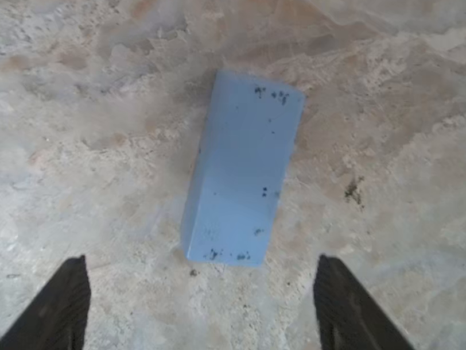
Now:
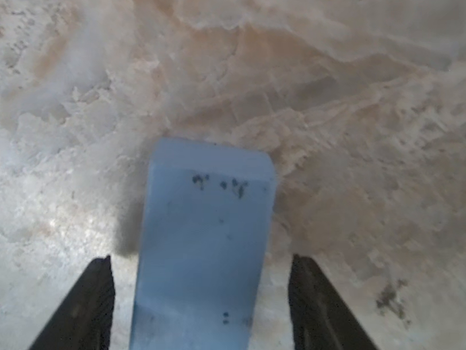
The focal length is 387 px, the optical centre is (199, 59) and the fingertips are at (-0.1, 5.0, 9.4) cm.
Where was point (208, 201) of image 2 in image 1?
[262, 106]
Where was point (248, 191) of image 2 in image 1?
[289, 100]
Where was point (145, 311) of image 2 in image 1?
[207, 190]
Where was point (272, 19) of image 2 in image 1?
out of view
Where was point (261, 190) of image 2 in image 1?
[296, 100]
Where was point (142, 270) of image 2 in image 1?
[203, 164]
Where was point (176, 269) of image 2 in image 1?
[232, 157]
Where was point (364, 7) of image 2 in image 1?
out of view
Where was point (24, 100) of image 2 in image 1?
[119, 34]
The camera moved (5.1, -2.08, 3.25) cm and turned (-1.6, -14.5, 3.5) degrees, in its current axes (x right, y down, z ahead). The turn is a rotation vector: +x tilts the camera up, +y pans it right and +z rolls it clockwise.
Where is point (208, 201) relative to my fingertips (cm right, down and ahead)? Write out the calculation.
Same point in image 1: (262, 106)
Lens distortion: small
With the camera's turn undone = (262, 106) rotated by (1.6, 14.5, -3.5) degrees = (372, 91)
Disparity in x = 372 - 208 = 164 px
Pixels from centre = 372 - 199 = 173 px
Depth = (focal length * move right - pixels from centre * move ahead) / disparity = (387 * 5.1 - 173 * 3.25) / 164 = (1973.7 - 562.25) / 164 = 1411.45 / 164 = 8.6 cm
Right of the camera: about 0.2 cm
Down from the camera: about 2.9 cm
Offset = (right, down, depth) - fingertips = (0.2, 2.9, 8.6) - (-0.1, 5.0, 9.4) = (0.3, -2.1, -0.8) cm
Would closing now pinch that exact spot? no
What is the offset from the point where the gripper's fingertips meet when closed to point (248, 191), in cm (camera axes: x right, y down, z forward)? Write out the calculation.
Same point in image 1: (289, 100)
Lens distortion: small
With the camera's turn undone = (289, 100) rotated by (1.6, 14.5, -3.5) degrees = (403, 83)
Disparity in x = 403 - 248 = 155 px
Pixels from centre = 403 - 199 = 204 px
Depth = (focal length * move right - pixels from centre * move ahead) / disparity = (387 * 5.1 - 204 * 3.25) / 155 = (1973.7 - 663) / 155 = 1310.7 / 155 = 8.5 cm
Right of the camera: about 1.1 cm
Down from the camera: about 2.7 cm
Offset = (right, down, depth) - fingertips = (1.1, 2.7, 8.5) - (-0.1, 5.0, 9.4) = (1.2, -2.3, -0.9) cm
Would closing now pinch that exact spot? no
